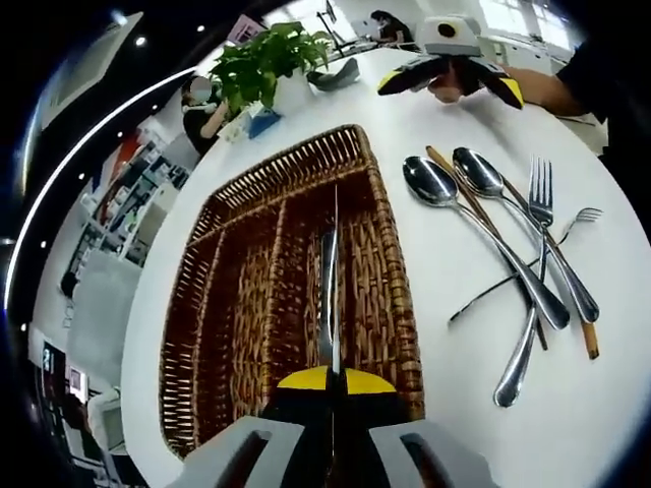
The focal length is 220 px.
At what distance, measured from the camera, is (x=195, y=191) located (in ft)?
1.750

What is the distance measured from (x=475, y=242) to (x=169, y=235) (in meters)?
0.657

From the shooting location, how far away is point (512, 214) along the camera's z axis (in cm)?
13.0

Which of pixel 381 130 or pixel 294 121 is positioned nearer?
pixel 381 130

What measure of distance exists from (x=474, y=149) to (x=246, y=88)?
0.522 m

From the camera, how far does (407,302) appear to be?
0.323 ft

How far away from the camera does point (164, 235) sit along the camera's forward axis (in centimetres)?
49.6

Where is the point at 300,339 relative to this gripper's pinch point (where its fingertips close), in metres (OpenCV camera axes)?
(-0.025, 0.007, 0.026)

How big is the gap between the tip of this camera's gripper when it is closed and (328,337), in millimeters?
23

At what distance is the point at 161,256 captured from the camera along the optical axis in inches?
16.54

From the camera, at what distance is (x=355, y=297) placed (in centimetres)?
15.6

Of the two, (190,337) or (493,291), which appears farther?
(190,337)

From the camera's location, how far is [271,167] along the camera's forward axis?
25.0 cm

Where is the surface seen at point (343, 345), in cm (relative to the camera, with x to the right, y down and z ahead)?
(0.4, 5.8, 14.2)

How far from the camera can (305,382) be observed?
0.084 m

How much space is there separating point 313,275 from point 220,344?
0.370 feet

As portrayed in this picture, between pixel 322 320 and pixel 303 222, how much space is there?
9.4 cm

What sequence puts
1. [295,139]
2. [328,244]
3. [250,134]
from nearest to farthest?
[328,244] < [295,139] < [250,134]

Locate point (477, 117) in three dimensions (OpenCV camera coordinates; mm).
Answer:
(196, -202, 201)

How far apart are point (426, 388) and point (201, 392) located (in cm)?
17.6

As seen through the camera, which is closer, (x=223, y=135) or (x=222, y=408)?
(x=222, y=408)

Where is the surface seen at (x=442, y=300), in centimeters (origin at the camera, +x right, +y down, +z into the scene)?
(7.0, 2.6, 12.9)

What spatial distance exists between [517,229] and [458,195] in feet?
0.196

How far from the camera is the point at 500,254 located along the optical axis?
0.403 feet

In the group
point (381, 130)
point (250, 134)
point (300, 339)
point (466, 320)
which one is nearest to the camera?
point (466, 320)

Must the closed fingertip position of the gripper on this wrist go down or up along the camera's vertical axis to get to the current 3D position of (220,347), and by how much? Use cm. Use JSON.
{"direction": "down", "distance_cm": 3.0}

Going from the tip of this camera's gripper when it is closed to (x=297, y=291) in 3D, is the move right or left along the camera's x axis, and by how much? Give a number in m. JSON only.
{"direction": "left", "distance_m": 0.029}
